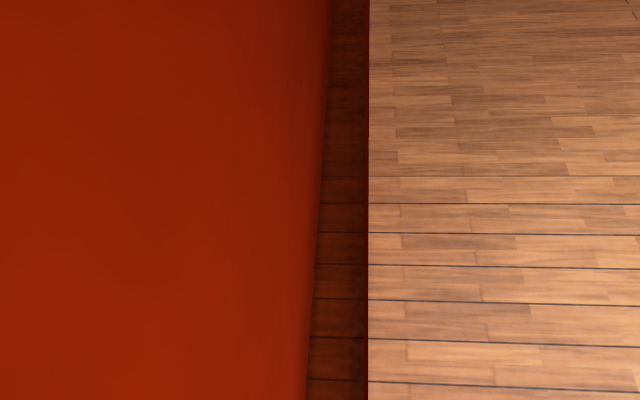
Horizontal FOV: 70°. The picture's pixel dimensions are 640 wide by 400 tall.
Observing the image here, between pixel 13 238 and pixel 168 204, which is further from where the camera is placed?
pixel 168 204

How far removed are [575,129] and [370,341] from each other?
170.2cm

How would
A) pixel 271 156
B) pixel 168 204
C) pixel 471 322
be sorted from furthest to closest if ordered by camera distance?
pixel 471 322
pixel 271 156
pixel 168 204

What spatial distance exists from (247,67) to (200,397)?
624 millimetres

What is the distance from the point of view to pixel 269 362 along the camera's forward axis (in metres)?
1.174

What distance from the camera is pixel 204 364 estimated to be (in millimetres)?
695

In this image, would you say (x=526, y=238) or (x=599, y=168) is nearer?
(x=526, y=238)

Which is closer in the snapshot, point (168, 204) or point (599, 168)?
point (168, 204)

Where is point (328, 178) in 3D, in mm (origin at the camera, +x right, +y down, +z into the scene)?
(47, -119, 2535)

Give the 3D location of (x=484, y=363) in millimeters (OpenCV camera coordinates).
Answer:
(685, 681, 1913)

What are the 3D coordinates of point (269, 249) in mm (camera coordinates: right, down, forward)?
(-129, 126, 1169)

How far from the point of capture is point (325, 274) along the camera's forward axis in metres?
2.202

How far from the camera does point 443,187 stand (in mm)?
2441

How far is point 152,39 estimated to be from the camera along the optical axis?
1.709 ft

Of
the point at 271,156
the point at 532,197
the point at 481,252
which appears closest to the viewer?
the point at 271,156

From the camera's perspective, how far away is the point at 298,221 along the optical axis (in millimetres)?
1683

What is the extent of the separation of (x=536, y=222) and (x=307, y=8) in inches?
58.74

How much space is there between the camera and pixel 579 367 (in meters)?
1.875

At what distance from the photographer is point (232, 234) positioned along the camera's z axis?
84.0cm

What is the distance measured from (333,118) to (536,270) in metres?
1.405

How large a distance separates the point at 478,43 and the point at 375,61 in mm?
710

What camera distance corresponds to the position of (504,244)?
2.221 metres

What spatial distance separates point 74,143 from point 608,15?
12.296 feet
